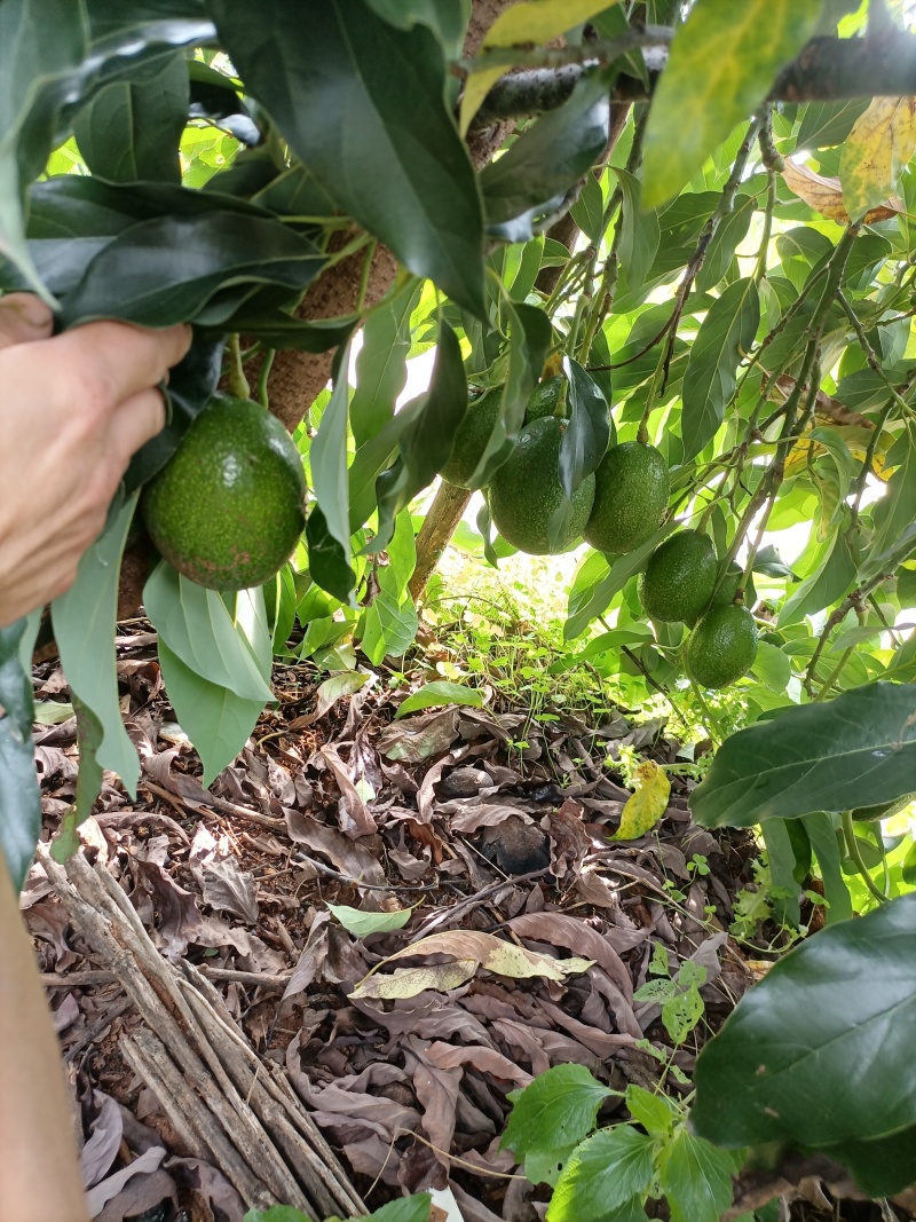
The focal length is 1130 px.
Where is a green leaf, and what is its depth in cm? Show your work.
Location: (97, 643)
Edge pixels: (110, 513), (132, 795)
Size in pixels = sqrt((132 - 110)**2 + (795 - 513)**2) = 283 px
Physical size ~ 13.1 cm
Depth = focal length * physical size / size in pixels = 1130 * 13.1 / 283 = 52.3 cm
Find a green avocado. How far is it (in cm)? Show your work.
Location: (229, 497)
Edge pixels: (208, 588), (249, 400)
Size in pixels = sqrt((249 - 208)**2 + (588 - 400)**2) = 192 px
Physical size ~ 9.3 cm
Depth = focal length * physical size / size in pixels = 1130 * 9.3 / 192 = 54.7 cm
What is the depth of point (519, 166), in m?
0.472
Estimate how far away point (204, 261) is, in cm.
48.3
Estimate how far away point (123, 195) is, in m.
0.493
